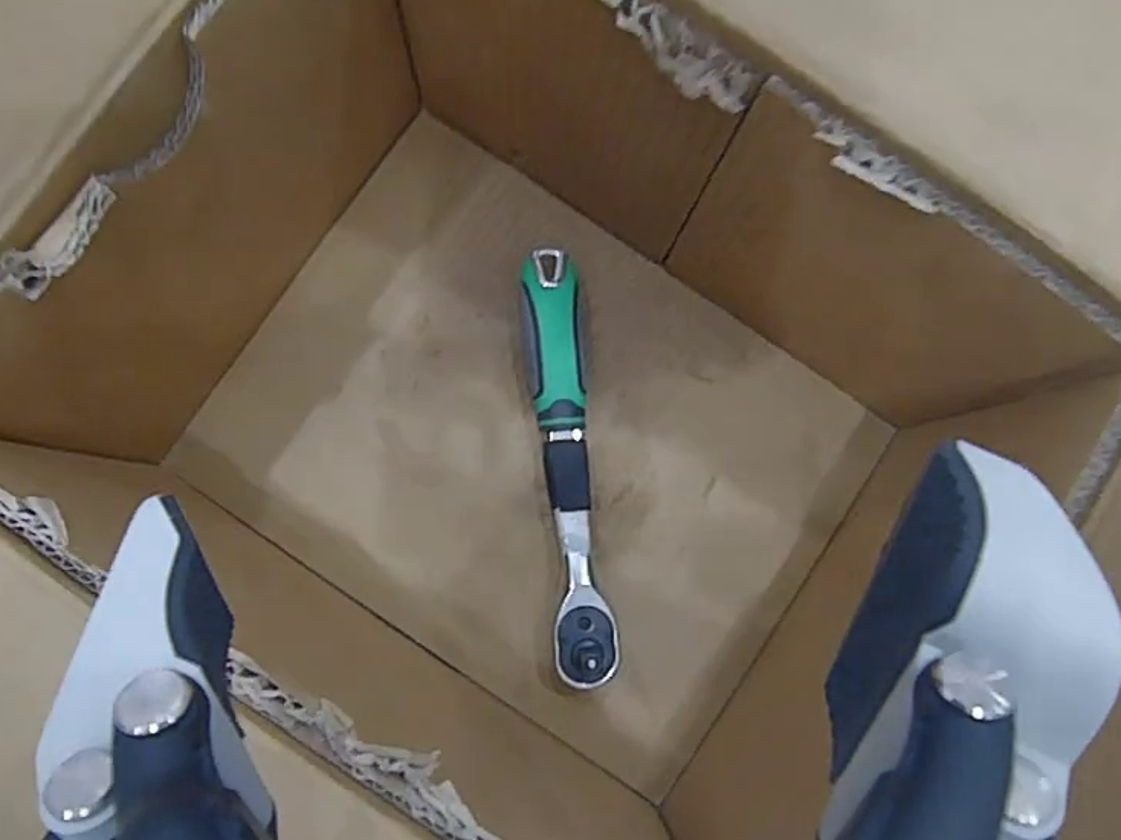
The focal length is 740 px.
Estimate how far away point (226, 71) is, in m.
0.230
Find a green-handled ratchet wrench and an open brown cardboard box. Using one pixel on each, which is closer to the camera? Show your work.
Green-handled ratchet wrench: pixel (556, 475), depth ≈ 32.8 cm
Open brown cardboard box: pixel (541, 48), depth ≈ 26.0 cm
Depths: 26.0 < 32.8
Closer to the camera: open brown cardboard box
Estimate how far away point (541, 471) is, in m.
0.345
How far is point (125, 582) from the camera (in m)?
0.096
